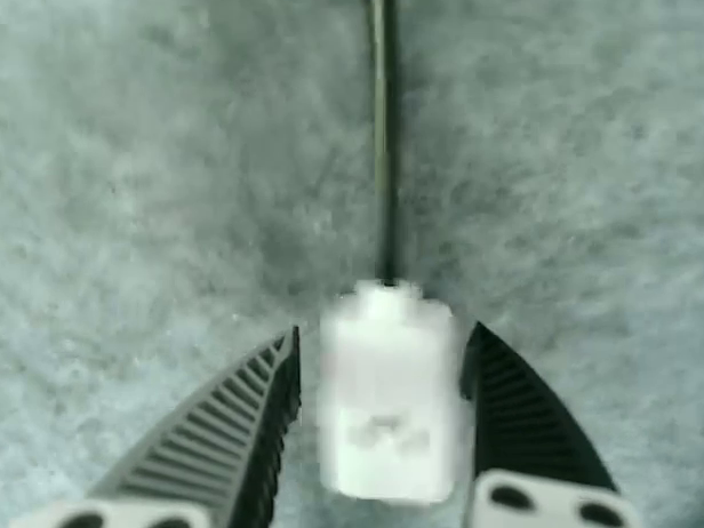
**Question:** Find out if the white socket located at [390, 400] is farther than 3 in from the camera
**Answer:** Yes

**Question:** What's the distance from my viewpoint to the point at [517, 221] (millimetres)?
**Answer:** 110

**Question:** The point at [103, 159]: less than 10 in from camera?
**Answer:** Yes

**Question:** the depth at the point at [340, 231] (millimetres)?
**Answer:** 113

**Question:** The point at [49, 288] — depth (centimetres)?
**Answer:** 12.1

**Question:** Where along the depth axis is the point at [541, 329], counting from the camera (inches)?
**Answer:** 5.0

